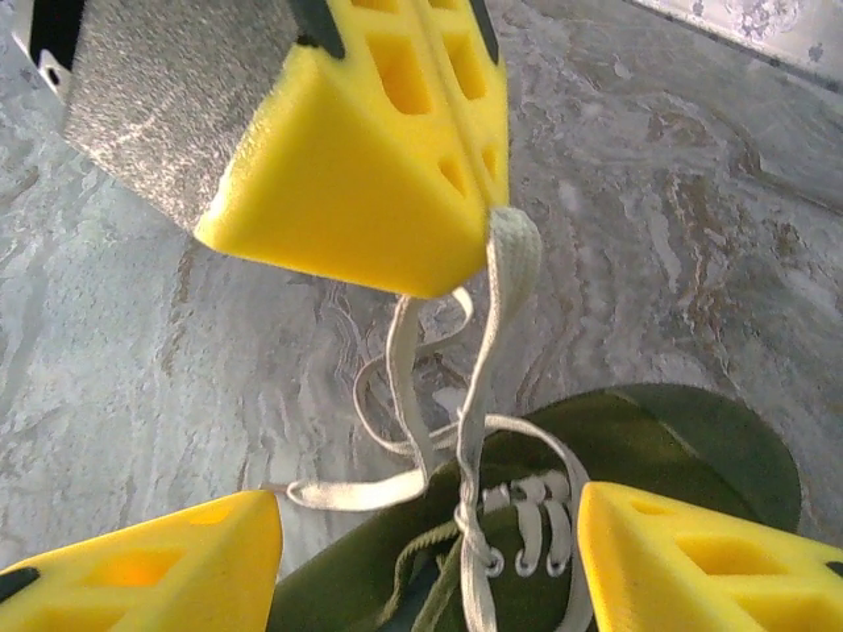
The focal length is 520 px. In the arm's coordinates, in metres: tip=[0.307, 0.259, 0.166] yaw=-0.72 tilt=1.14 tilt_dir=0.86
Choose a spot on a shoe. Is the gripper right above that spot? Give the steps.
Shoe: at (493, 562)
Going straight down, the gripper lands at: (441, 603)
Error right in the image ≈ 0.016 m
Error up in the image ≈ 0.010 m
Image right, in the arm's axes = (cos(yaw), sin(yaw)) = (cos(-0.72), sin(-0.72)) = (0.752, -0.659)
Image up, in the arm's axes = (-sin(yaw), cos(yaw)) = (0.659, 0.752)
Move = error right * image right + error up * image up = 0.016 * (0.752, -0.659) + 0.010 * (0.659, 0.752) = (0.019, -0.003) m
Target = tip + move = (0.307, 0.259) + (0.019, -0.003) = (0.326, 0.256) m
Distance to move = sqrt(0.019^2 + (-0.003)^2) = 0.019 m
Lined up (within 0.02 m)? 0.019 < 0.02, so yes
